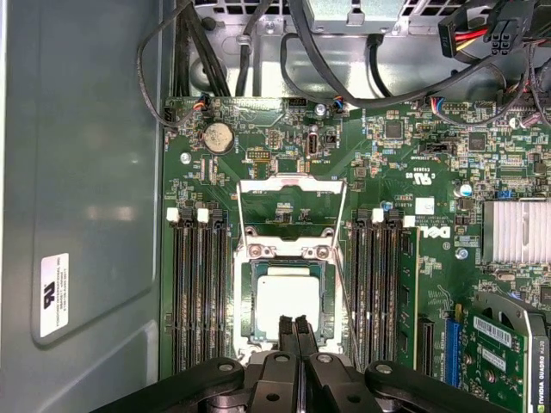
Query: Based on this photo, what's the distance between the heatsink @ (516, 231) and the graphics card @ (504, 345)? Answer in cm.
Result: approximately 8.6 cm
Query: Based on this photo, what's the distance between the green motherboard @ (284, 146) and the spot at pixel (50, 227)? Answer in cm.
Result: approximately 15.7 cm
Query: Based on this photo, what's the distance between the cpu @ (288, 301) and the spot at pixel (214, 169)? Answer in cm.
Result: approximately 10.7 cm
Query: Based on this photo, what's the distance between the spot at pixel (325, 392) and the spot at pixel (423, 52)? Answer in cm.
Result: approximately 25.5 cm
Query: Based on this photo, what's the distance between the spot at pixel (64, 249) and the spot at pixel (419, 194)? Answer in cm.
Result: approximately 21.8 cm
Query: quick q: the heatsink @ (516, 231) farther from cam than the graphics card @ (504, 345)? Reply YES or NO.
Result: YES
